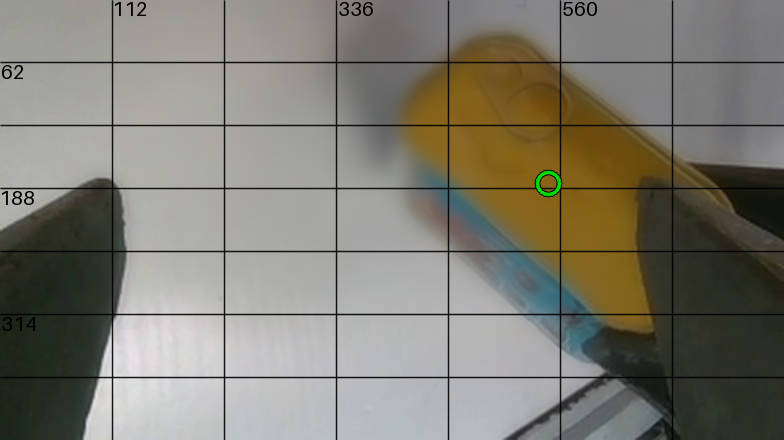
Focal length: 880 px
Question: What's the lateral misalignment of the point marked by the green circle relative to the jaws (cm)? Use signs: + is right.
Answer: 5

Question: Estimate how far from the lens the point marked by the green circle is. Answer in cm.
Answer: 24

